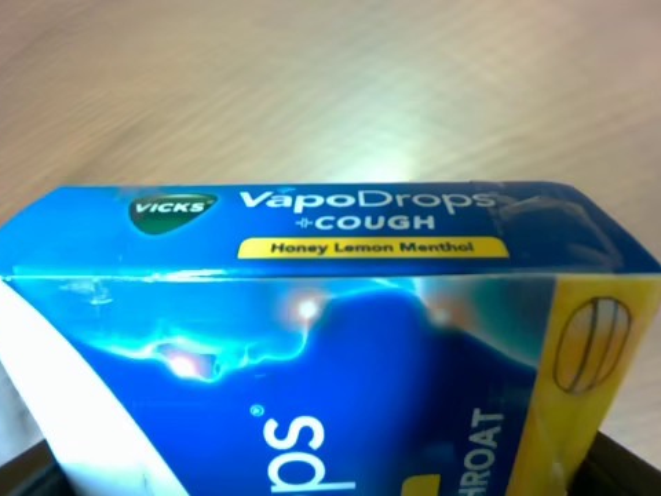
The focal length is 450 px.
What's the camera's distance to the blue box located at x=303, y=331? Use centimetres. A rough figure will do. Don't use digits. Five centimetres
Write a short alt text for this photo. A blue Vicks VapoDrops box seen up close against a blurry brown surface.
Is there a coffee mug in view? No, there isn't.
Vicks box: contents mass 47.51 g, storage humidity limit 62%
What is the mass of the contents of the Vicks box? The contents of the Vicks box have a mass of 47.51 g.
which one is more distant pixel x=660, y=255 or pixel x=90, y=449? Pixel x=660, y=255
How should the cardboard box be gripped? Gently by its sides, without crushing it.
